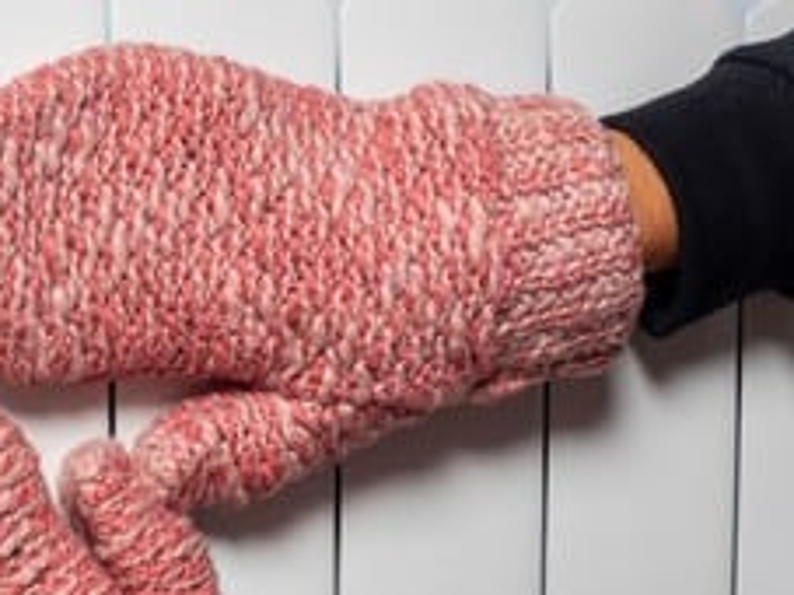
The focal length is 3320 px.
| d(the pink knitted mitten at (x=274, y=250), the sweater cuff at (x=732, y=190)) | 7.0 inches |
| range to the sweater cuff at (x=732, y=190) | 45.8 inches |
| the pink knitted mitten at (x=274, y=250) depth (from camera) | 43.2 inches |
